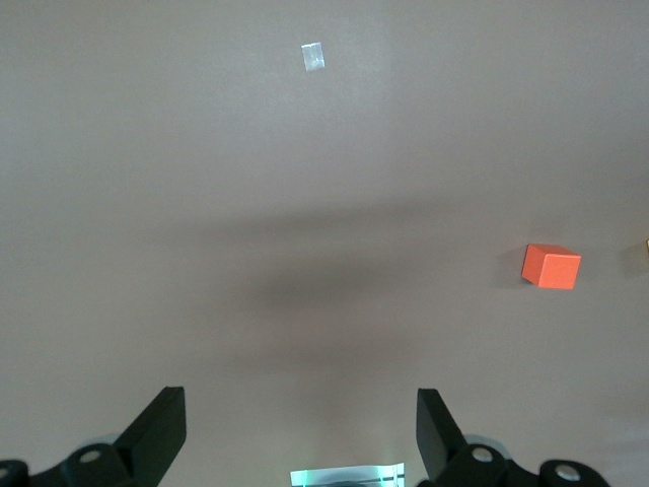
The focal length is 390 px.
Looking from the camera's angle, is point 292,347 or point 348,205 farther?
point 292,347

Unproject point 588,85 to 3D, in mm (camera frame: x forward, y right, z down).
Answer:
(502, 337, -209)

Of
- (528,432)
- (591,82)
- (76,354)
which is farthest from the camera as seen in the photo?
(528,432)

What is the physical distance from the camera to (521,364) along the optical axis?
613mm

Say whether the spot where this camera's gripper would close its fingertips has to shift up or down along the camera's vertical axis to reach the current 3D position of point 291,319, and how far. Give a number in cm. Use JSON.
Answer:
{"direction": "down", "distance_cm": 4.2}

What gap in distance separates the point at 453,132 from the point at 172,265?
1.387 feet

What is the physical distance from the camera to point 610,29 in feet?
1.590

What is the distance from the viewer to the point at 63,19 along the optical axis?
46.3 cm

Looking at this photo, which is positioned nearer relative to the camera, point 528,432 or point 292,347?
point 292,347

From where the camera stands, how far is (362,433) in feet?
2.096

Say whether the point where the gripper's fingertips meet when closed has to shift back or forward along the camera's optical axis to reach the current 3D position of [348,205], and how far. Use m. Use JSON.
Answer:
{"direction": "forward", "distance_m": 0.371}

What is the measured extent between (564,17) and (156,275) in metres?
0.627

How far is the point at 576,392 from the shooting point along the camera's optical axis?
0.630 m

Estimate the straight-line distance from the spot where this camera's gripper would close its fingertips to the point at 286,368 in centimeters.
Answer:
45.7

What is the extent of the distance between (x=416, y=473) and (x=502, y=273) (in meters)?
0.374

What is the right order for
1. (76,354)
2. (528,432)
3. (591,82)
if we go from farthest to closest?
(528,432)
(76,354)
(591,82)

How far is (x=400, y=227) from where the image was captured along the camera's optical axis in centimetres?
54.6

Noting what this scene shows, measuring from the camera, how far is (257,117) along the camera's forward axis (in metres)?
0.500

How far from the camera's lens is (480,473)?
0.097 m

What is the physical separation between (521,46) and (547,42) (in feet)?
0.104

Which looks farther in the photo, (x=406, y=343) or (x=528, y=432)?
(x=528, y=432)

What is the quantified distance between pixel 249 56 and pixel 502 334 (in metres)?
0.529

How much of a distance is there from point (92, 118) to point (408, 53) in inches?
15.96

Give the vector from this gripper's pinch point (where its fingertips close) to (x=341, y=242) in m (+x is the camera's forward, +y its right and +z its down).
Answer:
(0.385, 0.029, -0.069)

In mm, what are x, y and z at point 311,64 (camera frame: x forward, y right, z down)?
(485, -20, -228)

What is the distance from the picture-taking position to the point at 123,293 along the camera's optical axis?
560 mm

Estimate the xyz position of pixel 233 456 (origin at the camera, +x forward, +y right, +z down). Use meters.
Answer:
(0.643, -0.155, 0.343)
